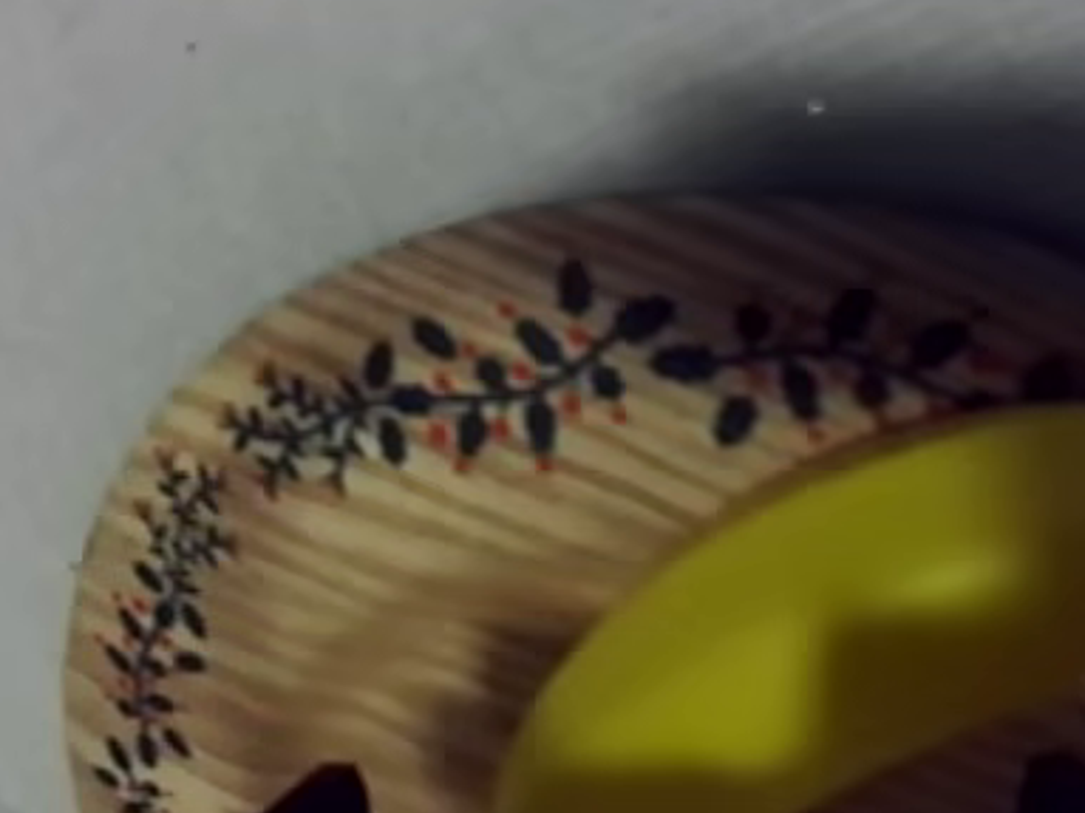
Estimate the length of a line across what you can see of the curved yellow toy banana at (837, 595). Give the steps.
True size ~ 3.5 cm
Edge pixels: (771, 499), (936, 740)
Apparent size = sqrt((936 - 771)**2 + (740 - 499)**2) = 292 px
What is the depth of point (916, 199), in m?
0.140
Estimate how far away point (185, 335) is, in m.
0.189
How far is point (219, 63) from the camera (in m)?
0.166
